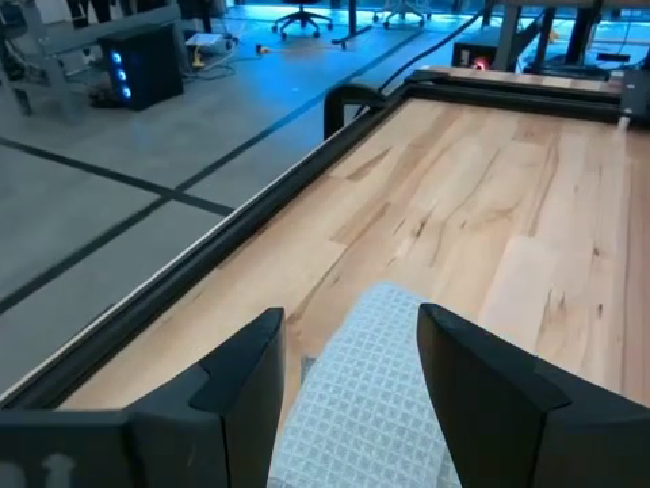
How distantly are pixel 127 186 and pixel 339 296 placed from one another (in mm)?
2194

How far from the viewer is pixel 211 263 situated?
409mm

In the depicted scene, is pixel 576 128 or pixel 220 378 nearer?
pixel 220 378

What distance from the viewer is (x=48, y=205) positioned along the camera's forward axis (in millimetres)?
2158

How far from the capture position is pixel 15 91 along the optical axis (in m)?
3.10

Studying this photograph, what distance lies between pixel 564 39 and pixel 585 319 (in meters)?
3.94

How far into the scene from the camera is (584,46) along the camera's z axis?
3031 mm

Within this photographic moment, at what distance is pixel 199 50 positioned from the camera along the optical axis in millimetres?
4020

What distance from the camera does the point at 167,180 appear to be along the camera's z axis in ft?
7.50

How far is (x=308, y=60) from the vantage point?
3939 millimetres

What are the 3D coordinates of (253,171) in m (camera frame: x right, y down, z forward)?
(-0.380, -0.384, 2.325)

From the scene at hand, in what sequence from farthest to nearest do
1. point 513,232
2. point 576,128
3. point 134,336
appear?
point 576,128 > point 513,232 > point 134,336

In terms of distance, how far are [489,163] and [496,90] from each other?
244mm

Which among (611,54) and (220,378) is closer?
(220,378)

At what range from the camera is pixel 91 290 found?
5.387 ft

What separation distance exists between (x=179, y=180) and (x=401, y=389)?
7.277 ft

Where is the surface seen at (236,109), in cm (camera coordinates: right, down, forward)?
(-62.7, -94.7, 307.1)
